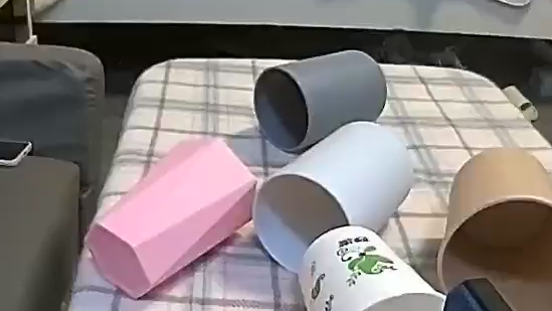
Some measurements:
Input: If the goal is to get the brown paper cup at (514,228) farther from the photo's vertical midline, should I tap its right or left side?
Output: left
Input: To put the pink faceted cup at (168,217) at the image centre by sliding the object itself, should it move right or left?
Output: right
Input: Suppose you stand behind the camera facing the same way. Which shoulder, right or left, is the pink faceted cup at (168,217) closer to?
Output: left
